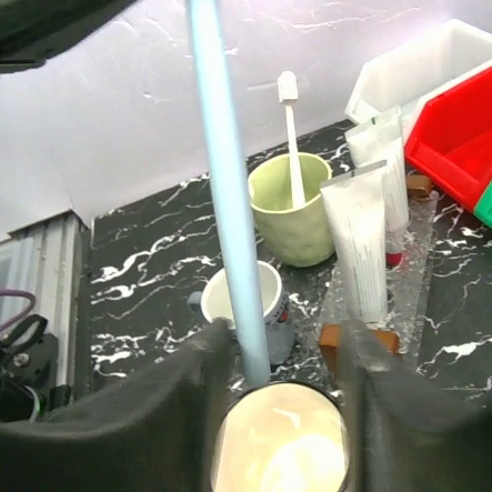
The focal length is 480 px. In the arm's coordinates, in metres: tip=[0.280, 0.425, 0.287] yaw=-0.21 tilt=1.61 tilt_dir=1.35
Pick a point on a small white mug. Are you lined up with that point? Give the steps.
Small white mug: at (208, 300)
Going straight down, the gripper lands at: (283, 328)
Error right in the image ≈ -0.111 m
Error up in the image ≈ 0.166 m
Image right, in the arm's axes = (cos(yaw), sin(yaw)) = (cos(-0.21), sin(-0.21)) = (0.978, -0.208)
Image up, in the arm's axes = (-sin(yaw), cos(yaw)) = (0.208, 0.978)
Move = error right × image right + error up × image up = -0.111 × (0.978, -0.208) + 0.166 × (0.208, 0.978) = (-0.074, 0.185) m
Goal = tip + move = (0.280, 0.425) + (-0.074, 0.185) = (0.206, 0.610) m
Distance to move = √((-0.074)² + 0.185²) = 0.199 m
Lined up (within 0.02 m)? 0.199 ≥ 0.02, so no
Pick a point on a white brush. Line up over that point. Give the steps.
White brush: at (285, 80)
Going straight down, the gripper lands at: (283, 328)
Error right in the image ≈ -0.028 m
Error up in the image ≈ 0.361 m
Image right, in the arm's axes = (cos(yaw), sin(yaw)) = (cos(-0.21), sin(-0.21)) = (0.978, -0.208)
Image up, in the arm's axes = (-sin(yaw), cos(yaw)) = (0.208, 0.978)
Move = error right × image right + error up × image up = -0.028 × (0.978, -0.208) + 0.361 × (0.208, 0.978) = (0.048, 0.359) m
Goal = tip + move = (0.280, 0.425) + (0.048, 0.359) = (0.328, 0.784) m
Distance to move = √(0.048² + 0.359²) = 0.362 m
Already lined up (within 0.02 m)? 0.362 ≥ 0.02, so no
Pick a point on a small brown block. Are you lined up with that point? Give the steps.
Small brown block: at (417, 182)
Going straight down, the gripper lands at: (283, 328)
Error right in the image ≈ 0.079 m
Error up in the image ≈ 0.272 m
Image right, in the arm's axes = (cos(yaw), sin(yaw)) = (cos(-0.21), sin(-0.21)) = (0.978, -0.208)
Image up, in the arm's axes = (-sin(yaw), cos(yaw)) = (0.208, 0.978)
Move = error right × image right + error up × image up = 0.079 × (0.978, -0.208) + 0.272 × (0.208, 0.978) = (0.134, 0.250) m
Goal = tip + move = (0.280, 0.425) + (0.134, 0.250) = (0.414, 0.675) m
Distance to move = √(0.134² + 0.250²) = 0.284 m
Lined up (within 0.02 m)? 0.284 ≥ 0.02, so no
